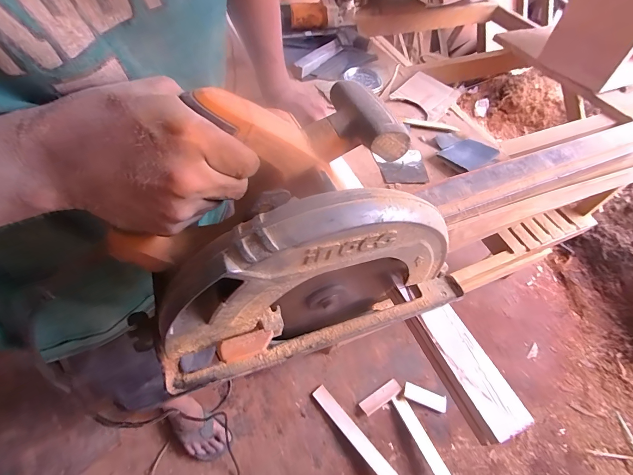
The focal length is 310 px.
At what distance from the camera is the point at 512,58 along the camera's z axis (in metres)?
0.944

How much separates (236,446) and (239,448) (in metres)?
0.012

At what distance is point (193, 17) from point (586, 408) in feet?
5.140

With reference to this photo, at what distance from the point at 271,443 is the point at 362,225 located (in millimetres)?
1039

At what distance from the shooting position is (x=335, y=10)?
2.742 ft

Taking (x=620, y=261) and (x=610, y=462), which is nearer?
(x=610, y=462)

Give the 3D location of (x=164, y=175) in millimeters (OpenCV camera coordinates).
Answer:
(-84, -34, 173)

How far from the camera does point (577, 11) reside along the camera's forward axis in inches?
31.10

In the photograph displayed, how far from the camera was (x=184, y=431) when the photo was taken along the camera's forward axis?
91.8 cm

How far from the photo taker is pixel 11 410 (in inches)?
38.45

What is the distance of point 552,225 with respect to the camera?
1030mm

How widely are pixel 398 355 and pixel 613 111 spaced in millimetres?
933

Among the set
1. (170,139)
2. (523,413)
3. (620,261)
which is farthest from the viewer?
(620,261)

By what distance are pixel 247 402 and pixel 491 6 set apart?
1.687 m

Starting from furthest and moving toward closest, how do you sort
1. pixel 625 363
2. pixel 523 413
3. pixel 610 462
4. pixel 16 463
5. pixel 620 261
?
1. pixel 620 261
2. pixel 625 363
3. pixel 610 462
4. pixel 16 463
5. pixel 523 413

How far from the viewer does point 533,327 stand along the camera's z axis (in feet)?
4.283

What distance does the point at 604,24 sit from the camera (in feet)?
2.438

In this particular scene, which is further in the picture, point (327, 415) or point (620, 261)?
point (620, 261)

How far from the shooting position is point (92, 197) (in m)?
0.182

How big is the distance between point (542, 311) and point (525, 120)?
137.2 centimetres

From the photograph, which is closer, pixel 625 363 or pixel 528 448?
pixel 528 448

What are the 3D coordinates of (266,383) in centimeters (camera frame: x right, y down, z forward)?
(-16.7, 49.0, 105.5)

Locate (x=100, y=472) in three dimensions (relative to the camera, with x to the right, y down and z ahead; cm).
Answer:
(-61.6, 66.8, 89.2)
